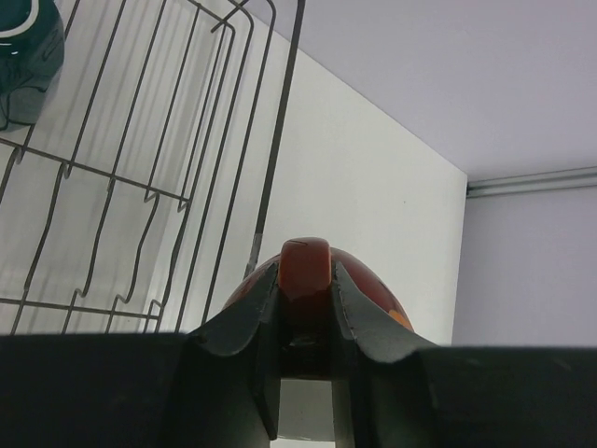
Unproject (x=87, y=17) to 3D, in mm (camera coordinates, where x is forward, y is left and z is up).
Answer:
(312, 187, 179)

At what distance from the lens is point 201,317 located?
1.215ft

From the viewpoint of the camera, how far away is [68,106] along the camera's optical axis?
11.80 inches

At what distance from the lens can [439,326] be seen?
0.666m

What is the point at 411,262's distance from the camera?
2.014 ft

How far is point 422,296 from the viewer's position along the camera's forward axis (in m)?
0.630

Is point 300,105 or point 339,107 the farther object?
point 339,107

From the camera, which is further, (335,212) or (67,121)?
(335,212)

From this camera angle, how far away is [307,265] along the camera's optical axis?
11.8cm

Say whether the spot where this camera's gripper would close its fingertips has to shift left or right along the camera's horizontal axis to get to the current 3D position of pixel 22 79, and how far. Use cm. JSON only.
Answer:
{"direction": "left", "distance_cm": 15.2}

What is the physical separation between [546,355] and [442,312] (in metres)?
0.698

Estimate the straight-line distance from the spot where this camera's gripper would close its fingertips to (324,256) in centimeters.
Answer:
3.0

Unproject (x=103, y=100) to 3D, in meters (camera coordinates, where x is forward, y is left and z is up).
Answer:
(0.317, 0.176, 0.109)

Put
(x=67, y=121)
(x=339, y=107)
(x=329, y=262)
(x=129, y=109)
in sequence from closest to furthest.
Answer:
(x=329, y=262)
(x=67, y=121)
(x=129, y=109)
(x=339, y=107)

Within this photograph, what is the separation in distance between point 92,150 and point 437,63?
0.397m

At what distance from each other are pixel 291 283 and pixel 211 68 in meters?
0.343

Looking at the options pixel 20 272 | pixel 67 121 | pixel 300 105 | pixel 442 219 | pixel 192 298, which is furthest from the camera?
pixel 442 219

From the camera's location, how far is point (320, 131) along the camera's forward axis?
48.7cm

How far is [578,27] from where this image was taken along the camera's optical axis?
0.358 m

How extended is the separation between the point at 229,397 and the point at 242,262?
35.0cm

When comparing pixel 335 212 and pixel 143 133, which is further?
pixel 335 212

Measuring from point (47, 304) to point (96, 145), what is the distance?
5.39 inches

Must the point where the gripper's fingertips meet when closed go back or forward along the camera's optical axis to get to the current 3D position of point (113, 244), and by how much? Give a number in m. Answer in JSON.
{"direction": "forward", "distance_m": 0.169}

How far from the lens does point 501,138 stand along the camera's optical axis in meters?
0.588

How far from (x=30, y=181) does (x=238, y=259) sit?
199mm

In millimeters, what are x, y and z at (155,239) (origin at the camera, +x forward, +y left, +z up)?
(342, 139, -14)

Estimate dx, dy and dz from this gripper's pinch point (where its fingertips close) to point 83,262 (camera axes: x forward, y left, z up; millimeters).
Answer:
(153, 185, -13)
